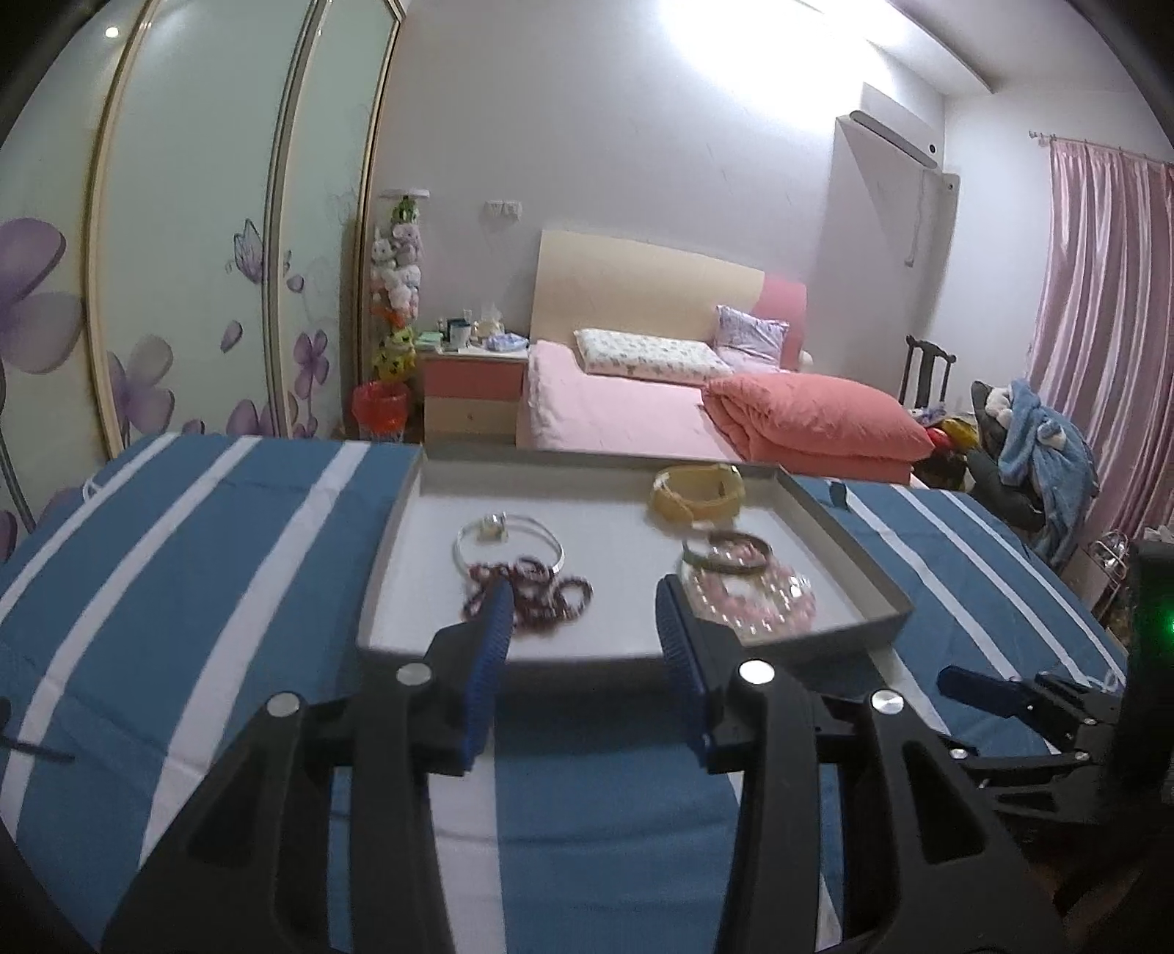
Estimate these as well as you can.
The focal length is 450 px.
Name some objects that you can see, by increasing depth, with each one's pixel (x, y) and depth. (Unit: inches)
- dark green bangle: [712, 563], 11.1 in
- silver bangle: [493, 528], 12.0 in
- white shallow box: [596, 505], 14.1 in
- yellow bracelet: [687, 494], 14.8 in
- pink folded quilt: [810, 425], 45.4 in
- pink bed: [563, 406], 56.7 in
- red trash bin: [380, 409], 69.6 in
- white patterned pillow: [604, 352], 70.9 in
- nightstand: [473, 392], 75.4 in
- white patterned pillow: [762, 340], 83.6 in

